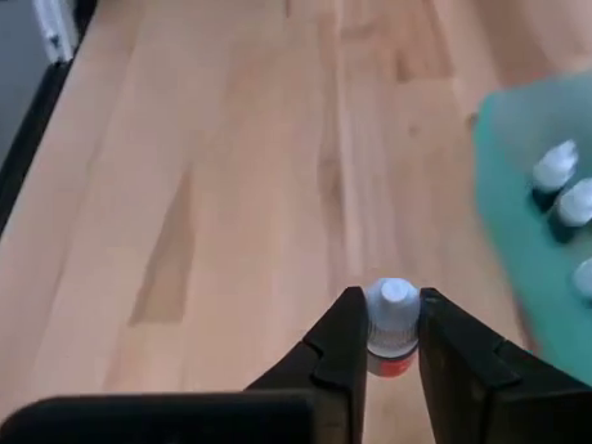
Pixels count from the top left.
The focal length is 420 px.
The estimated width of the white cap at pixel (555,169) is 1.7 centimetres.
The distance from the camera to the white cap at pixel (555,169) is 21.4 centimetres.
